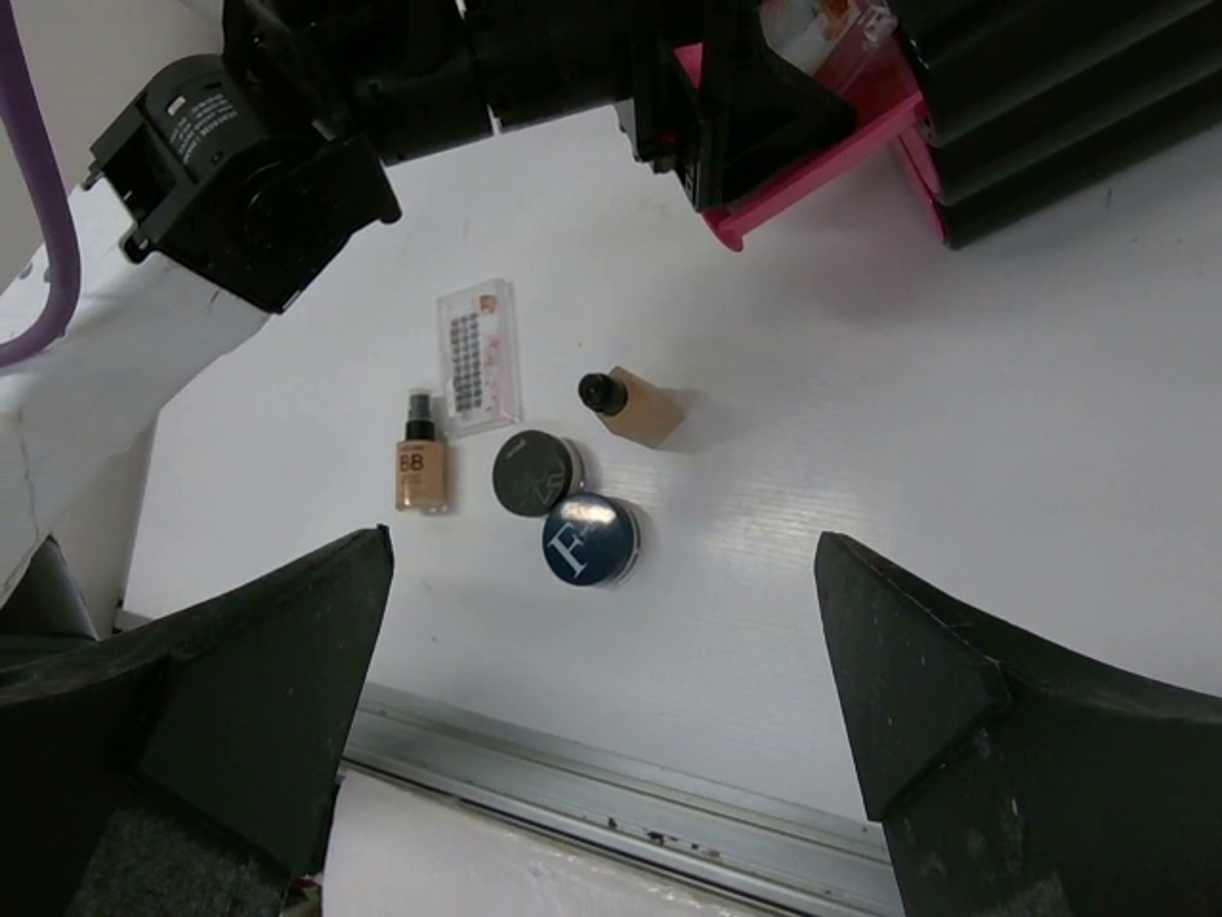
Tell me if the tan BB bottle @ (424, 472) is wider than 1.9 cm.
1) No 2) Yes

2) Yes

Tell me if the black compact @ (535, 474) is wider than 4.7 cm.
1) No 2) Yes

2) Yes

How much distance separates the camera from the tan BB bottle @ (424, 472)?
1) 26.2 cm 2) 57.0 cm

2) 57.0 cm

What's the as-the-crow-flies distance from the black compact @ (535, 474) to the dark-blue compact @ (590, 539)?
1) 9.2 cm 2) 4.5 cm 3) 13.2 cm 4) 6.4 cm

4) 6.4 cm

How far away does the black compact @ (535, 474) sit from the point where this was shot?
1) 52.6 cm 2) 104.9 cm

1) 52.6 cm

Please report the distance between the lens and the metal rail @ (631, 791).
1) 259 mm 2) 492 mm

2) 492 mm

